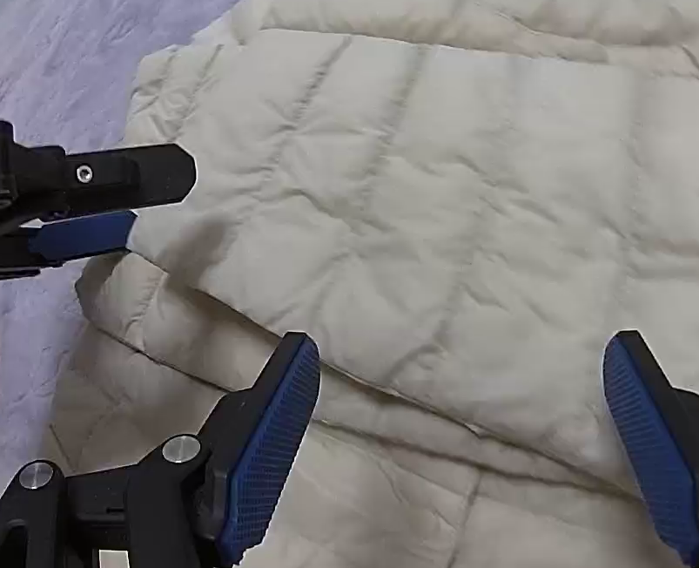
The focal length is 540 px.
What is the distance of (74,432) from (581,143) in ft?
0.876

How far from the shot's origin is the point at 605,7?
18.4 cm

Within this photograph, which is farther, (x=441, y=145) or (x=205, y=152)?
(x=205, y=152)

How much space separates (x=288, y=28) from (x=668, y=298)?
21.4 cm

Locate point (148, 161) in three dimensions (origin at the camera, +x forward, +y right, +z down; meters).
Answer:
(0.168, -0.069, -0.038)

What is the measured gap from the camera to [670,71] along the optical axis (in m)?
0.168

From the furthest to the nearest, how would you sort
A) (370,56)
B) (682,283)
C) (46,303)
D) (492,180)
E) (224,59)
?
(46,303)
(224,59)
(370,56)
(492,180)
(682,283)

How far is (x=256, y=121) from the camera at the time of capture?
0.704ft

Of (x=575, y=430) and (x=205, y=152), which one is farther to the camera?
(x=205, y=152)

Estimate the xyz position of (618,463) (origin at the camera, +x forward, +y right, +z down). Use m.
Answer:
(0.127, 0.069, 0.051)

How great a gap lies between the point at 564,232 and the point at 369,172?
0.231 ft

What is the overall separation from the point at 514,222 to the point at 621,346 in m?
0.066

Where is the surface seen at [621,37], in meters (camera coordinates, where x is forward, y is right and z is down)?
(0.181, 0.109, -0.099)

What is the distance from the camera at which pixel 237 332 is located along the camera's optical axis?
0.205 metres

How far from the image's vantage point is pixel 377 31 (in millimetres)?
225

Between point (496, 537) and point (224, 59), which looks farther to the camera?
point (224, 59)

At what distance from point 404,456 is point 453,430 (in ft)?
0.071

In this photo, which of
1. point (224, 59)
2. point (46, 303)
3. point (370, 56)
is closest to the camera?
point (370, 56)

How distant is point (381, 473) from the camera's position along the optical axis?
0.570ft

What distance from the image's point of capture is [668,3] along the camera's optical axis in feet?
0.558

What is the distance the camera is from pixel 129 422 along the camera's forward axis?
0.751 ft

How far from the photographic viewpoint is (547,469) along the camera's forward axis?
14.7 cm

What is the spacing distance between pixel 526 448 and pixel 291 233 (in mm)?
107
